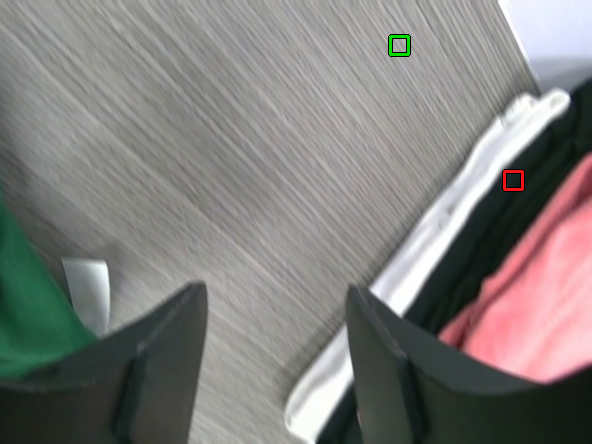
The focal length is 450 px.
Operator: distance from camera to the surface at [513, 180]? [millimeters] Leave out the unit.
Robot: 237
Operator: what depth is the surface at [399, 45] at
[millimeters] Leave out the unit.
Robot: 229
